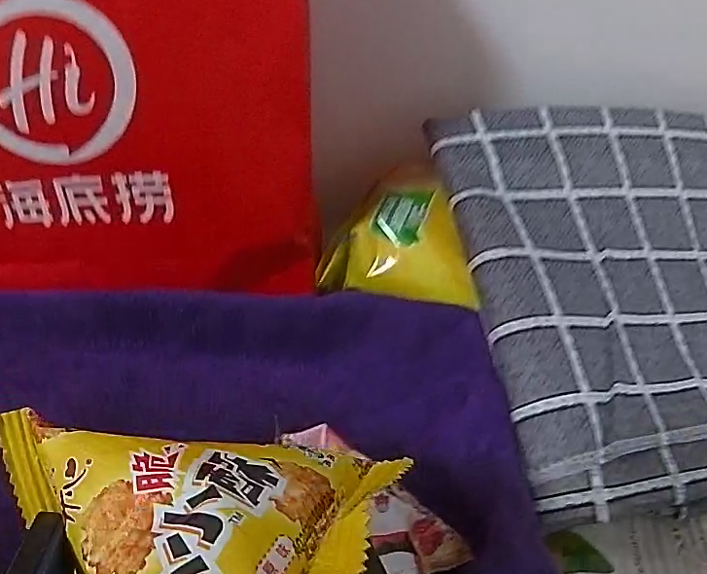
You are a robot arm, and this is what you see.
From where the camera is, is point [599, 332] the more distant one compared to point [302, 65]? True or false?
True
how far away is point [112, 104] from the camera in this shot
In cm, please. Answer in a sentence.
The camera sees point [112, 104] at a depth of 23.3 centimeters.
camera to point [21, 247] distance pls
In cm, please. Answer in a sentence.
Point [21, 247] appears at a camera distance of 28.1 centimeters.
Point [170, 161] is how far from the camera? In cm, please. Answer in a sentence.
The camera is separated from point [170, 161] by 25.4 centimeters.
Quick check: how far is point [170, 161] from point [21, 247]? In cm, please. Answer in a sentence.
distance from point [170, 161] to point [21, 247] is roughly 10.3 centimeters
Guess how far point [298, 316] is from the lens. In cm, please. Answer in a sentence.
The depth of point [298, 316] is 29.6 centimeters.
